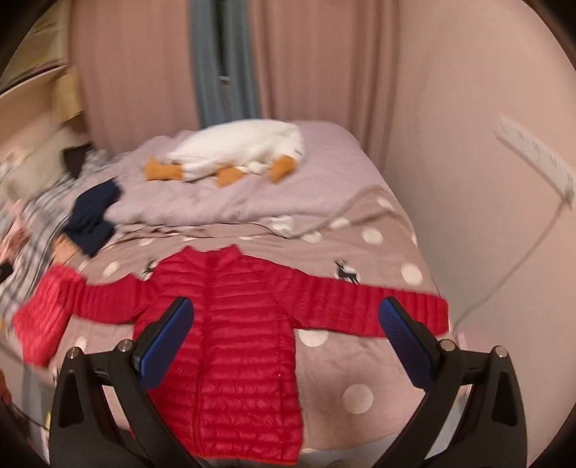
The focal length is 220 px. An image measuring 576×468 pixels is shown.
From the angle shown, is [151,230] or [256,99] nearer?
[151,230]

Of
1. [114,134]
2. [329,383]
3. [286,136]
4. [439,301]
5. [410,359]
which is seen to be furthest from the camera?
[114,134]

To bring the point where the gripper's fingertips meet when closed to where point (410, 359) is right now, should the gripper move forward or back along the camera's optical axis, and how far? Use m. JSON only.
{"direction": "back", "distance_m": 0.052}

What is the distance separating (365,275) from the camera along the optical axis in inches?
21.46

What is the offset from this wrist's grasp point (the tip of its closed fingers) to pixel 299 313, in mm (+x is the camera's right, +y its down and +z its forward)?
(26, 135, 329)

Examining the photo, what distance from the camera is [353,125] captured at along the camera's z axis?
1.347 metres

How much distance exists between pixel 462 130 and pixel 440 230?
52.7cm

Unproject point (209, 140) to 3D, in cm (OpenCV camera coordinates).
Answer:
(-31.4, -37.8, 78.7)

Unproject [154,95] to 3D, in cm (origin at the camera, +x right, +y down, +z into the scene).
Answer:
(-89.8, -94.2, 105.3)

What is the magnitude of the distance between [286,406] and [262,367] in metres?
0.095

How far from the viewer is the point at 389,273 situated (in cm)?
54.1

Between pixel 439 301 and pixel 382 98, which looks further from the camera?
pixel 382 98

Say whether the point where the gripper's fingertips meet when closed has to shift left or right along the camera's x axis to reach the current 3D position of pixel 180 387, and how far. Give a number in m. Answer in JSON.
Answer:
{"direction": "left", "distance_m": 0.219}

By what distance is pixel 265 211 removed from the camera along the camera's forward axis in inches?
27.85

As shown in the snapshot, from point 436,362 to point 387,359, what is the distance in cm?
41.8

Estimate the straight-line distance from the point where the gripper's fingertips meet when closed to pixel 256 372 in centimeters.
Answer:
33.9

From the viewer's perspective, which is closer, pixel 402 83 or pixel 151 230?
pixel 151 230

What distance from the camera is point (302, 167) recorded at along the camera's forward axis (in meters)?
0.874

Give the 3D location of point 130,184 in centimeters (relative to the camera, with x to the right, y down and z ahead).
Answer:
(-81.0, -26.0, 89.8)

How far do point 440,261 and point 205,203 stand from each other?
1.141 metres

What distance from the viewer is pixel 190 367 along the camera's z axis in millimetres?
369

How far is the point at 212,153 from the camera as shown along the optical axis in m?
0.782

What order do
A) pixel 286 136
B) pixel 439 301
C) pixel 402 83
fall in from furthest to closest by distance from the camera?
pixel 402 83, pixel 286 136, pixel 439 301

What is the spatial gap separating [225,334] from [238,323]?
3.8 cm

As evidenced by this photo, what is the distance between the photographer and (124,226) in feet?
2.403

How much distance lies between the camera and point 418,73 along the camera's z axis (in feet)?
2.650

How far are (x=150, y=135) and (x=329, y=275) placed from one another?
1538 millimetres
